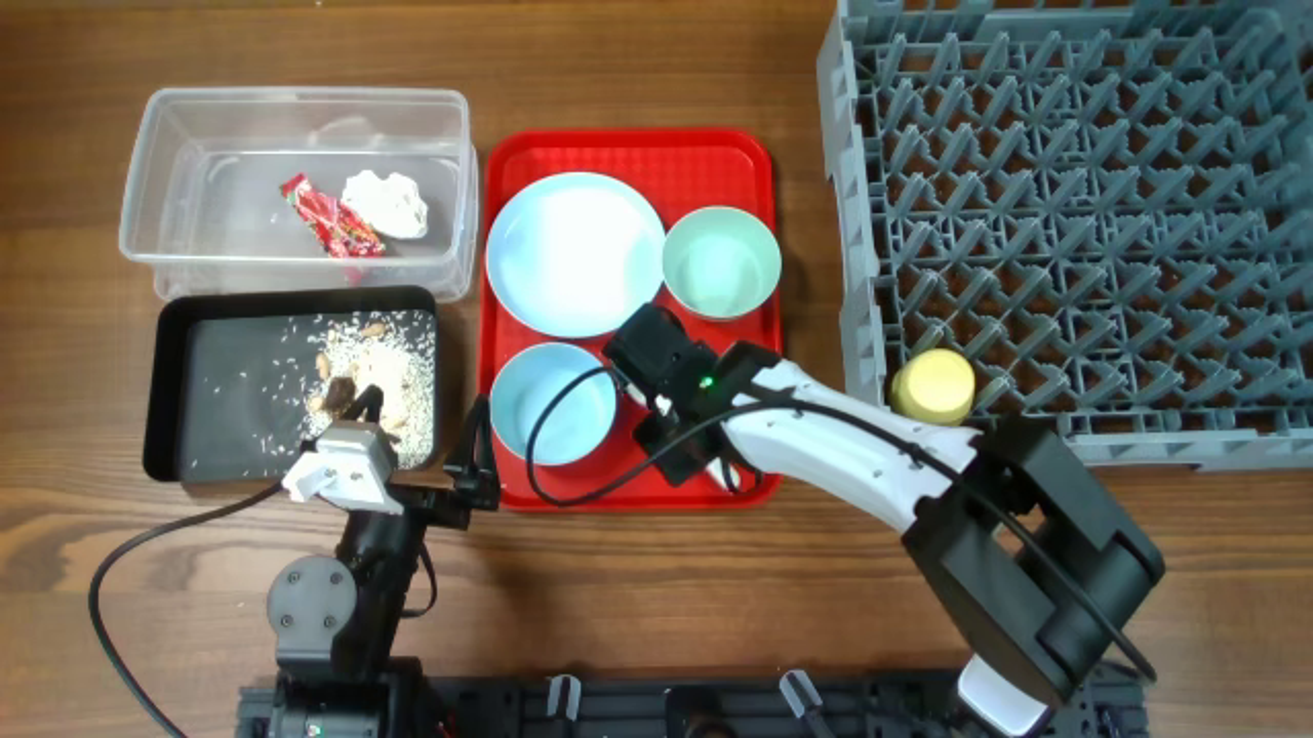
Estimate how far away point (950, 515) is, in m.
0.46
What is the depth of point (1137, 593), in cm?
47.3
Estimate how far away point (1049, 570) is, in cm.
47.4
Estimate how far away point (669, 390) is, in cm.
69.1
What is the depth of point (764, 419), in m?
0.59
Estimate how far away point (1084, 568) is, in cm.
46.9
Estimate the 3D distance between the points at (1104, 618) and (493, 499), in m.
0.43
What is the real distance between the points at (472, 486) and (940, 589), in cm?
35.3
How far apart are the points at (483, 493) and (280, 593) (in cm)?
16.0
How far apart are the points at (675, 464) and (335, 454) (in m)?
0.28
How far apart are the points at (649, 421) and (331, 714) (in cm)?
33.7
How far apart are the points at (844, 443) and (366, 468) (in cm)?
35.8
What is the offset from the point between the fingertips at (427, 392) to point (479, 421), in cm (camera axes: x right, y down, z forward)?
4.7, 2.1, -3.1
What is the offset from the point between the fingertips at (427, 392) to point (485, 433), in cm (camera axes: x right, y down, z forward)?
4.9, 3.1, -1.9
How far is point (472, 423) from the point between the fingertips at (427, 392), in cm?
6.4
